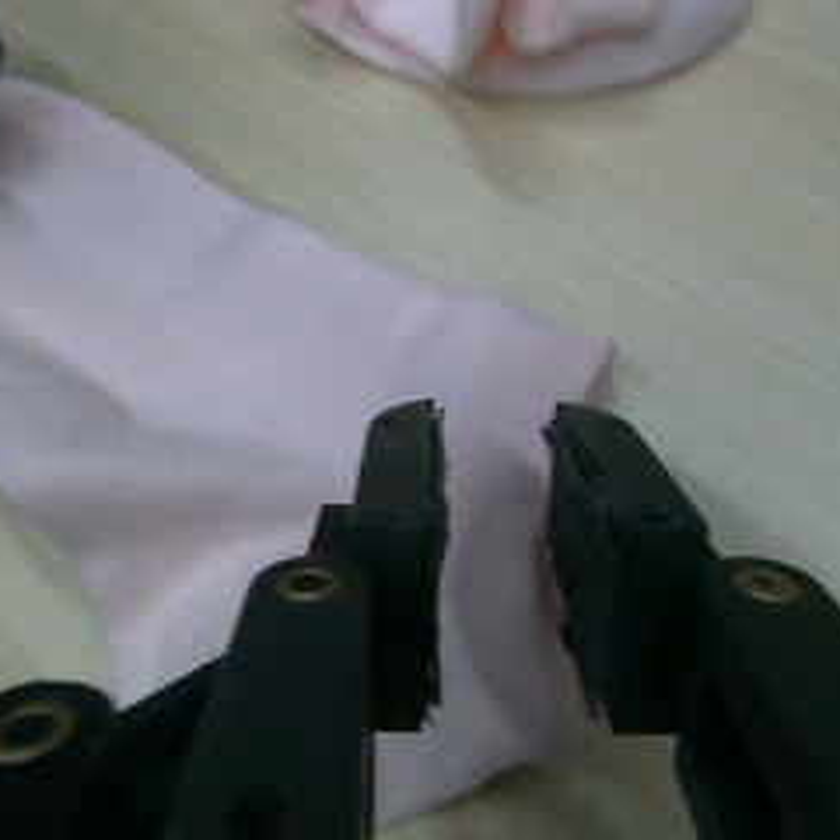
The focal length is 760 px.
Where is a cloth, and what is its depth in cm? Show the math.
Location: (509, 47)
Edges: (348, 49), (712, 49)
Span in the image = 712 - 348 = 364 px
Actual span: about 7.6 cm
Depth = focal length * actual span / span in the image = 760 * 7.6 / 364 = 15.9 cm
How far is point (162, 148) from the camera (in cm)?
16.5
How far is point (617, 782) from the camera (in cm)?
10.7
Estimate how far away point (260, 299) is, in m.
0.136
